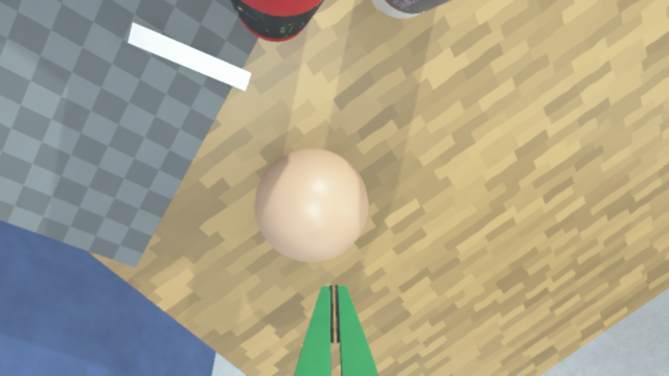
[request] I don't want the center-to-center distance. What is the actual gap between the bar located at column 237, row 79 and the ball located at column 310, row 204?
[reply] 4.4 cm
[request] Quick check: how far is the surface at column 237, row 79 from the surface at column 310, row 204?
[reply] 8.7 cm
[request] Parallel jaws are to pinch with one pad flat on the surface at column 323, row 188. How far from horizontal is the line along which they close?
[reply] 54°
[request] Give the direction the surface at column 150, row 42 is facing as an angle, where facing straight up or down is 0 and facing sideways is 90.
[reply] 0°
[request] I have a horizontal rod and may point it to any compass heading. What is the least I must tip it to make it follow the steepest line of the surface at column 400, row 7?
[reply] 90°
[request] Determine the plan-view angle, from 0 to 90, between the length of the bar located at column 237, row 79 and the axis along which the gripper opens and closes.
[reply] 24°
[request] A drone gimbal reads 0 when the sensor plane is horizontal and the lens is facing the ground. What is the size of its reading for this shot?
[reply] 22°
